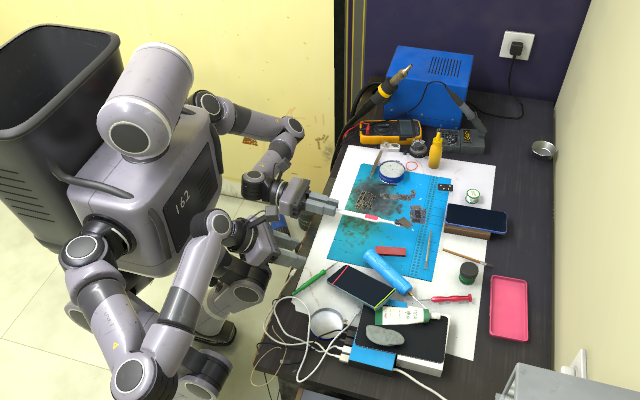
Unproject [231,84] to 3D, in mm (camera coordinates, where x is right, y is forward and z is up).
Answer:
(-331, 2061, 432)

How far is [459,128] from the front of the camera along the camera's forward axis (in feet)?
5.314

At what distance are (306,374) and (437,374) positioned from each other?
26.0 centimetres

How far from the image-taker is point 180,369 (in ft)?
4.891

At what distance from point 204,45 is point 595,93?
4.284ft

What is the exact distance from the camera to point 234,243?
1.031 m

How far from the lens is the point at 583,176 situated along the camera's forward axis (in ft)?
3.906

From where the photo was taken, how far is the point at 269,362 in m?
1.127

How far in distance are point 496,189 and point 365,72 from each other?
2.117ft

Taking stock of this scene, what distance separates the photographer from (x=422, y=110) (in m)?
1.610

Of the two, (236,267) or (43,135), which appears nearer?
(43,135)

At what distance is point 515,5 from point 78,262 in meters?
1.315

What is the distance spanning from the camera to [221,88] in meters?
2.089

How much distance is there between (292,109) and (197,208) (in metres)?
0.880

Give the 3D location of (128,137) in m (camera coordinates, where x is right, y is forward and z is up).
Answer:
(-0.345, 0.993, 0.113)

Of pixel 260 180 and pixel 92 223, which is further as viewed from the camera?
pixel 260 180

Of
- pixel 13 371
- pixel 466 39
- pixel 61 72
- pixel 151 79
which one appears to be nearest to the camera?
pixel 151 79

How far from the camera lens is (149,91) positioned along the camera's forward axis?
100.2cm

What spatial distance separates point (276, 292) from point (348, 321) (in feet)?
3.286

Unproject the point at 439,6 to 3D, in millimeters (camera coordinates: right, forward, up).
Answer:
(352, 1622, 570)

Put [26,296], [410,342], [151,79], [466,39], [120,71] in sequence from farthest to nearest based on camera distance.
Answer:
[26,296] > [466,39] > [120,71] > [410,342] > [151,79]

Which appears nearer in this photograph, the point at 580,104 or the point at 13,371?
the point at 580,104

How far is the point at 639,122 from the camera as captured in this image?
89.1 cm
